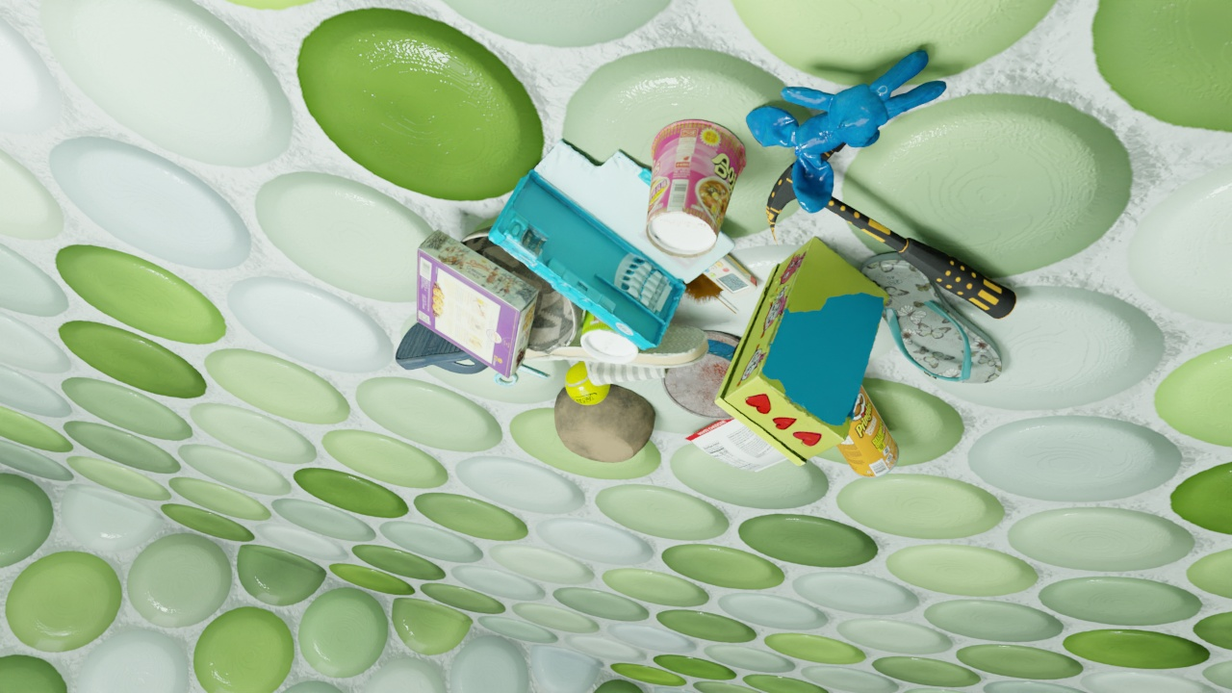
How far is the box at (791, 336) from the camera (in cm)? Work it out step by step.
Edges: (847, 262), (765, 441)
Real size parallel to the image plane ~ 21.0 cm
Size in pixels = sqrt((847 - 765)**2 + (441 - 262)**2) = 197 px
Focal length ~ 880 px
Depth = focal length * real size / size in pixels = 880 * 21.0 / 197 = 93.8 cm
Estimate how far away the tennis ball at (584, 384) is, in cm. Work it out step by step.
Edges: (568, 369), (603, 400)
Real size parallel to the image plane ~ 6.8 cm
Size in pixels = sqrt((603 - 568)**2 + (400 - 369)**2) = 47 px
Depth = focal length * real size / size in pixels = 880 * 6.8 / 47 = 127.3 cm
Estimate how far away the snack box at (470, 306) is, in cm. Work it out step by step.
Edges: (416, 269), (530, 335)
Real size parallel to the image plane ~ 15.8 cm
Size in pixels = sqrt((530 - 416)**2 + (335 - 269)**2) = 132 px
Depth = focal length * real size / size in pixels = 880 * 15.8 / 132 = 105.3 cm
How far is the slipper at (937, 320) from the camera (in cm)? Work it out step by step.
Edges: (864, 261), (988, 382)
Real size parallel to the image plane ~ 20.3 cm
Size in pixels = sqrt((988 - 864)**2 + (382 - 261)**2) = 173 px
Depth = focal length * real size / size in pixels = 880 * 20.3 / 173 = 103.3 cm
